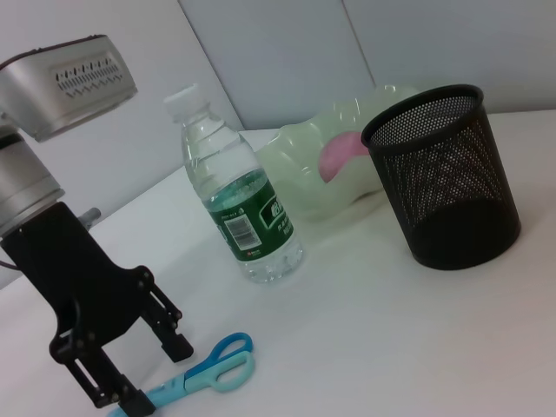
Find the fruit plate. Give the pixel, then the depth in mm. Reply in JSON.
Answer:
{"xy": [343, 156], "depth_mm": 511}

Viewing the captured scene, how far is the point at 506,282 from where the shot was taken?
33.6cm

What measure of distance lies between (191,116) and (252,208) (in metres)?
0.09

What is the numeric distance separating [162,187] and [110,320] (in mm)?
563

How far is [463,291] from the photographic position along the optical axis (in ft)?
1.14

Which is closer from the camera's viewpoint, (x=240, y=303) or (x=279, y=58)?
(x=240, y=303)

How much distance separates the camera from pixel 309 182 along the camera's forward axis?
2.010ft

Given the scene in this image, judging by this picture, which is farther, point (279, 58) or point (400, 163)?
point (279, 58)

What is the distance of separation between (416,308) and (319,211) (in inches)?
7.40

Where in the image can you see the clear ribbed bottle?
(235,204)

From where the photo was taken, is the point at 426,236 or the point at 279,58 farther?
the point at 279,58

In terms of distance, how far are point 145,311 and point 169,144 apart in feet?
1.98

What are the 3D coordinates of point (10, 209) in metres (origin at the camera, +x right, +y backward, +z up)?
(-0.170, -0.332, 0.000)

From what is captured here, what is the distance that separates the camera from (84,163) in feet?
2.89

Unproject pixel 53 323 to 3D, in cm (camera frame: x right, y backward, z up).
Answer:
(-26.1, -60.2, -12.9)

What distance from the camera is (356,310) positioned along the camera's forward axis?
379 mm

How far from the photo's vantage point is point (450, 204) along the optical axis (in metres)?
0.35

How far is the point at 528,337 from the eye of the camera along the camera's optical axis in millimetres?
292

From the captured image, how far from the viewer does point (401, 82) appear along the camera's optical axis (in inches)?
25.37
